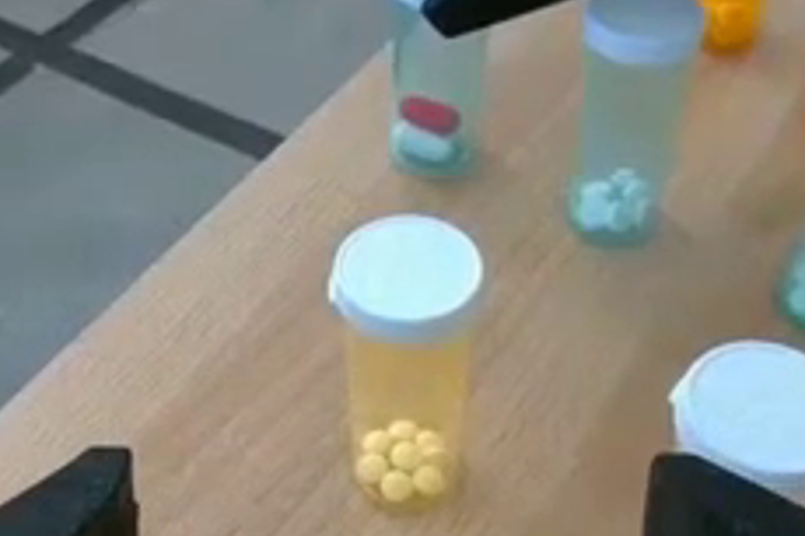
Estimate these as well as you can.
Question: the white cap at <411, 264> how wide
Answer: roughly 1.0 in

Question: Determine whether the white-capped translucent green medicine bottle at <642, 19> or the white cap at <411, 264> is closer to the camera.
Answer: the white cap

